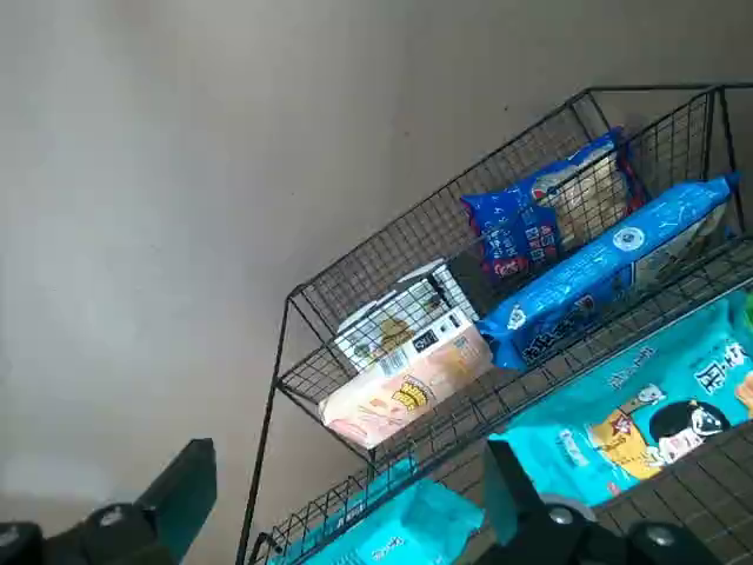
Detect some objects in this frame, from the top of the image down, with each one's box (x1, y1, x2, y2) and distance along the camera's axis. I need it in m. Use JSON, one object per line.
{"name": "black wire basket rack", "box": [236, 82, 753, 565], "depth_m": 0.567}
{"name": "blue snack bag", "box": [460, 128, 642, 277], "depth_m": 0.493}
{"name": "blue snack bag", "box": [478, 178, 731, 370], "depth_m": 0.353}
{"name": "teal snack bag", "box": [489, 291, 753, 505], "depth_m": 0.186}
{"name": "pink snack package", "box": [319, 308, 493, 448], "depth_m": 0.385}
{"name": "teal snack bag", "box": [269, 458, 484, 565], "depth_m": 0.221}
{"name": "blue snack bag", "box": [346, 479, 484, 565], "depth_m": 0.221}

